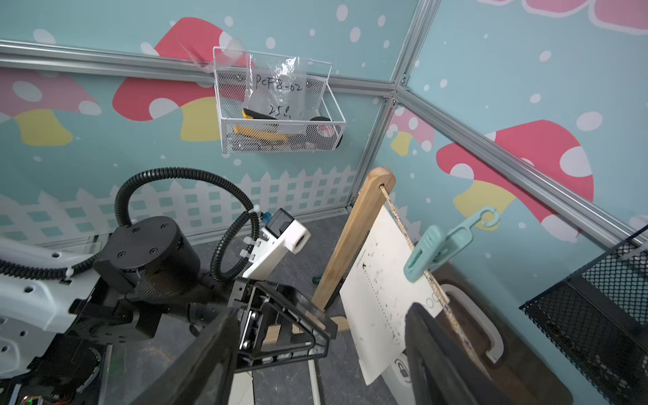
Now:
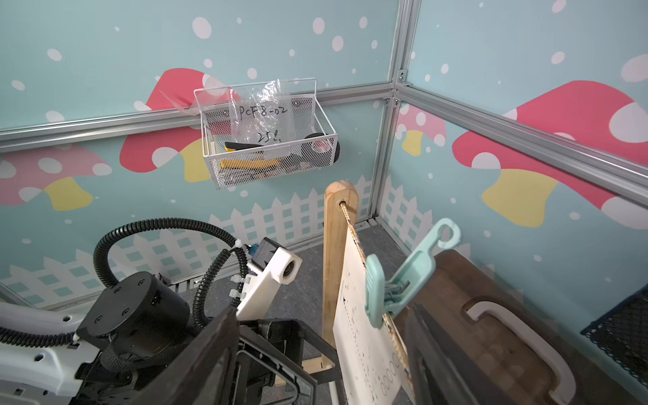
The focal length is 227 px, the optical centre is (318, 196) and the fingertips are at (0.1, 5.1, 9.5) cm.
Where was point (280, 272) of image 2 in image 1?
[295, 241]
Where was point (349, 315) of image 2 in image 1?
[370, 277]
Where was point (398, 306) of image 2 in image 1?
[435, 266]
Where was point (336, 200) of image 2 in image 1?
[378, 182]
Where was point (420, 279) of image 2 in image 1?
[458, 248]
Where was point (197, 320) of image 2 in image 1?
[213, 271]
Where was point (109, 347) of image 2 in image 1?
[137, 281]
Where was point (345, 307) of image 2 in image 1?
[365, 271]
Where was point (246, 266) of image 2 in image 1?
[258, 231]
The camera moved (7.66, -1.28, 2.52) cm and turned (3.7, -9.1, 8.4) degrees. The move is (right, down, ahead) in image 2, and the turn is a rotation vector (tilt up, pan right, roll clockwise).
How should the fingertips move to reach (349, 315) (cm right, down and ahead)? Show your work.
In image 1: (370, 277)
Lens distortion: small
With the camera's turn undone = (370, 277) rotated by (-3.7, 9.1, -8.4) degrees = (425, 287)
Shift in x = 425 - 349 = 76 px
Pixels from centre = 425 - 318 = 107 px
Depth = (focal length · move right - pixels from centre · move ahead) / shift = (227 · 7.66 - 107 · 2.52) / 76 = (1738.82 - 269.64) / 76 = 1469.18 / 76 = 19.3 cm
Right of the camera ≈ 2.6 cm
Down from the camera ≈ 9.5 cm
From the fingertips = (right, down, depth) - fingertips = (2.6, 9.5, 19.3) - (0.1, 5.1, 9.5) = (2.5, 4.4, 9.8) cm
Between the fingers? no
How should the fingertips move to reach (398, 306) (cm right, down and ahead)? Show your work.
In image 1: (435, 266)
Lens distortion: small
With the camera's turn undone = (435, 266) rotated by (-3.7, 9.1, -8.4) degrees = (500, 268)
Shift in x = 500 - 398 = 102 px
Pixels from centre = 500 - 318 = 182 px
Depth = (focal length · move right - pixels from centre · move ahead) / shift = (227 · 7.66 - 182 · 2.52) / 102 = (1738.82 - 458.64) / 102 = 1280.18 / 102 = 12.6 cm
Right of the camera ≈ 4.4 cm
Down from the camera ≈ 5.7 cm
From the fingertips = (right, down, depth) - fingertips = (4.4, 5.7, 12.6) - (0.1, 5.1, 9.5) = (4.3, 0.6, 3.1) cm
Between the fingers? no
